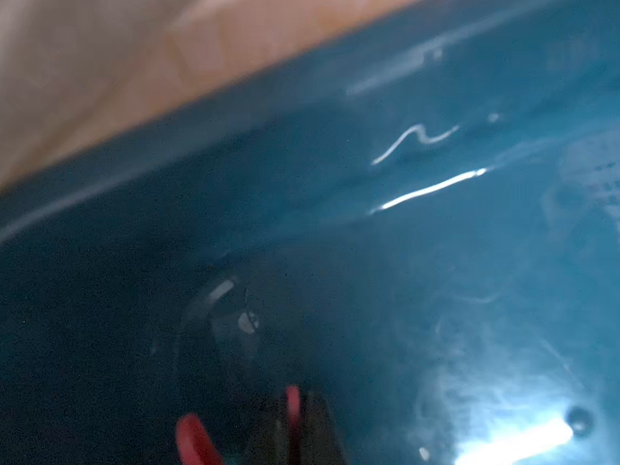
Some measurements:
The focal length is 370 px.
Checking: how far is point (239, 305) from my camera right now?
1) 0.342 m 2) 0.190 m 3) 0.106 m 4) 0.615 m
3
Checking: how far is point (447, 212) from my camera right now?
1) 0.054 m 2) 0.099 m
2
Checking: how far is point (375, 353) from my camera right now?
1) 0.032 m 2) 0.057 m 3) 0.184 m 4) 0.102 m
4
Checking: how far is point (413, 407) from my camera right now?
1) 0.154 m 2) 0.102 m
2
